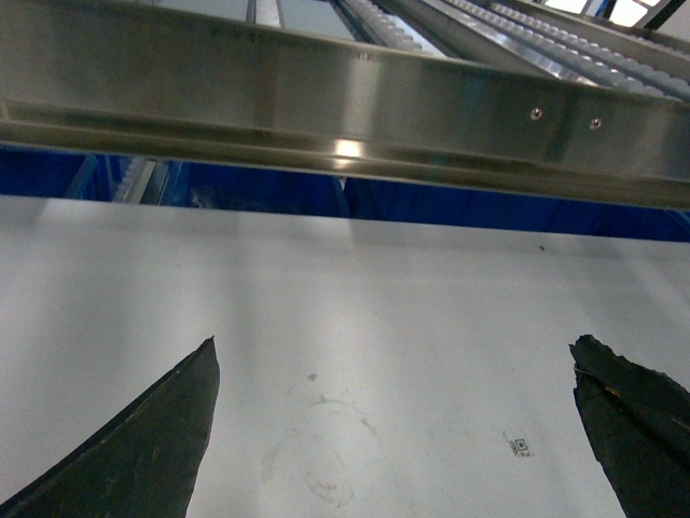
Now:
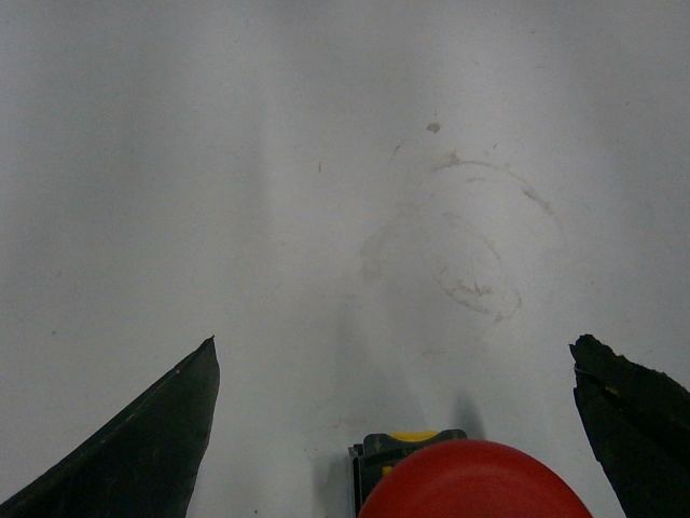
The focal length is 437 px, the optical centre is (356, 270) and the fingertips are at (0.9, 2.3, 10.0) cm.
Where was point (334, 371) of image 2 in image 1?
out of view
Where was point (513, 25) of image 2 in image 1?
[365, 308]
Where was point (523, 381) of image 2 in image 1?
out of view
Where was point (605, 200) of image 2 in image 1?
[406, 426]
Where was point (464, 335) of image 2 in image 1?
[318, 516]
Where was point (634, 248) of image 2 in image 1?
[420, 457]
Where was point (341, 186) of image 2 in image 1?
[253, 416]
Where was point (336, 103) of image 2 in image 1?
[256, 359]
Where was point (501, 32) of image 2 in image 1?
[358, 313]
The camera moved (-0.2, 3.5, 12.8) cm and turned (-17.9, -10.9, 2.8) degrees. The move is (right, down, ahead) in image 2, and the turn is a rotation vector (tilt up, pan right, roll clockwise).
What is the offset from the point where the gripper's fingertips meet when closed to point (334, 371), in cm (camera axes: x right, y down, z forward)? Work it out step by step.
Same point in image 1: out of view, so can't triangulate
Depth by eye ≈ 13.6 cm
Right of the camera = (x − centre x) × depth ÷ focal length = (334 − 356) × 13.6 ÷ 437 = -0.7 cm
Down from the camera = (y − centre y) × depth ÷ focal length = (371 − 270) × 13.6 ÷ 437 = 3.1 cm
From the fingertips = (right, down, depth) − fingertips = (-0.7, 3.1, 13.6) − (0.9, 2.3, 10.0) = (-1.6, 0.8, 3.6) cm
Between the fingers? no
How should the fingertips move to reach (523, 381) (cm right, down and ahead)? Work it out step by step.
Same point in image 1: out of view, so can't triangulate
Depth by eye ≈ 13.6 cm
Right of the camera = (x − centre x) × depth ÷ focal length = (523 − 356) × 13.6 ÷ 437 = 5.2 cm
Down from the camera = (y − centre y) × depth ÷ focal length = (381 − 270) × 13.6 ÷ 437 = 3.5 cm
From the fingertips = (right, down, depth) − fingertips = (5.2, 3.5, 13.6) − (0.9, 2.3, 10.0) = (4.3, 1.2, 3.6) cm
Between the fingers? no
